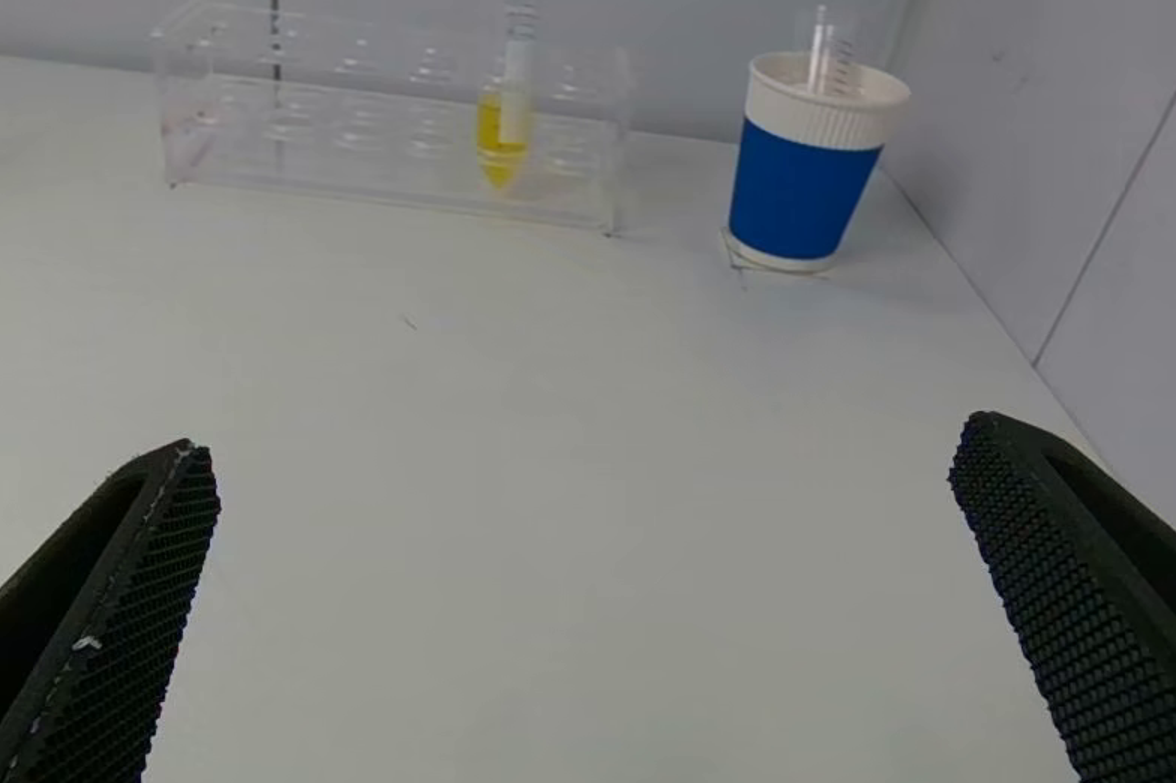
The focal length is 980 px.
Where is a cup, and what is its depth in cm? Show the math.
Pixel: (810, 132)
Edges: (802, 271), (828, 95)
Apparent span = sqrt((828 - 802)^2 + (271 - 95)^2) = 178 px
Real span ≈ 8.9 cm
Distance from the camera = focal length * real span / apparent span = 980 * 8.9 / 178 = 49.0 cm
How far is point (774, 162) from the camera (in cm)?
47.4
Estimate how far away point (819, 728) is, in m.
0.275
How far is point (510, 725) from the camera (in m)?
0.265
